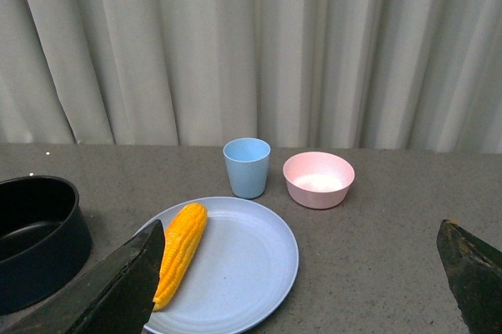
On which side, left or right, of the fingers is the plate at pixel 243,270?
left
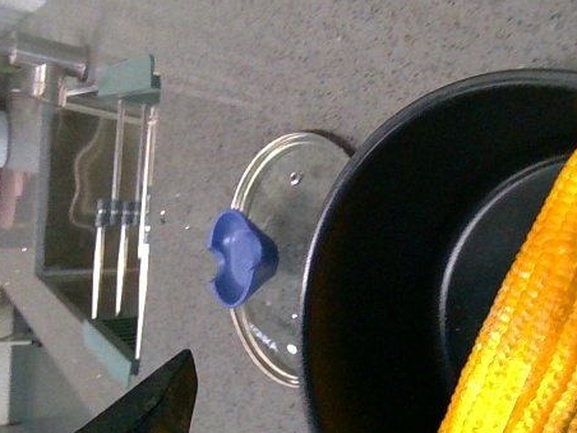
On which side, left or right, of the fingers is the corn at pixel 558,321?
right
